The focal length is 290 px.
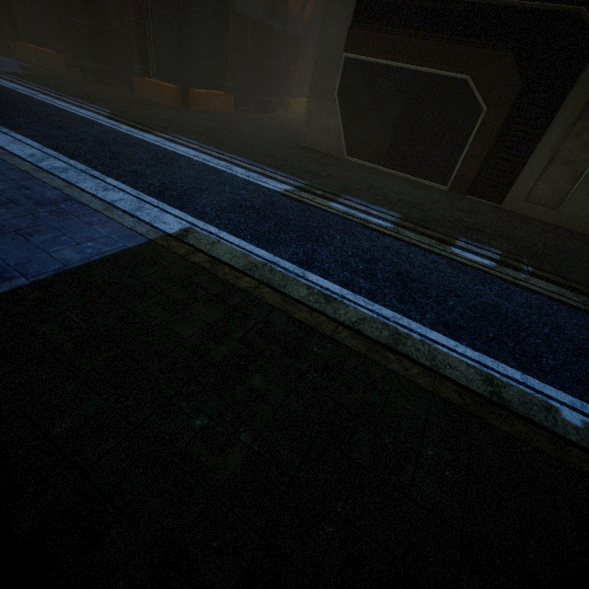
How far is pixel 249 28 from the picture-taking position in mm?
15734

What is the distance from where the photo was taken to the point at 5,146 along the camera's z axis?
6805 millimetres

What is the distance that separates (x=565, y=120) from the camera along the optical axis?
841 centimetres

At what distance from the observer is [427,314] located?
437cm

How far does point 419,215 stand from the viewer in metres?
7.81

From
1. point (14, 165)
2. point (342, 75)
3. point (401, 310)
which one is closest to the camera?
point (401, 310)

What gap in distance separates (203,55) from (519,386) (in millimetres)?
18265

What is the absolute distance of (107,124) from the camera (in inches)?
388

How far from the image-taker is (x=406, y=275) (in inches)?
205

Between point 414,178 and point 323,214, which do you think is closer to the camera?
point 323,214

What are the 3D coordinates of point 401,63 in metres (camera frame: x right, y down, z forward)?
(3.54, -7.64, 9.72)

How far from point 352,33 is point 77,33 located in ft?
47.9

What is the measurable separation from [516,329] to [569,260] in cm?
436

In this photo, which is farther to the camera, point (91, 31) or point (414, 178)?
point (91, 31)

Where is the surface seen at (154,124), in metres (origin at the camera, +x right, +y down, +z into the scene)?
(-5.17, -6.26, 10.85)

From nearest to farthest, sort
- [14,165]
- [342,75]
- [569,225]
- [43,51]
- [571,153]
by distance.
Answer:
[14,165]
[571,153]
[569,225]
[342,75]
[43,51]

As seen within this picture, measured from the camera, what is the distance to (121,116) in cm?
1098

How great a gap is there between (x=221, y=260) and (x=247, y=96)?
58.1 ft

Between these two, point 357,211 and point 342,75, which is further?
point 342,75

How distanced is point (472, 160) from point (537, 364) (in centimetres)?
857

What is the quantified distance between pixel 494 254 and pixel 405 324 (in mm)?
4150

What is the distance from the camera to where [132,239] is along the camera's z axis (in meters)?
4.58

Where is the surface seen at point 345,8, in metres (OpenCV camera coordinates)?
(1.71, -9.54, 9.84)
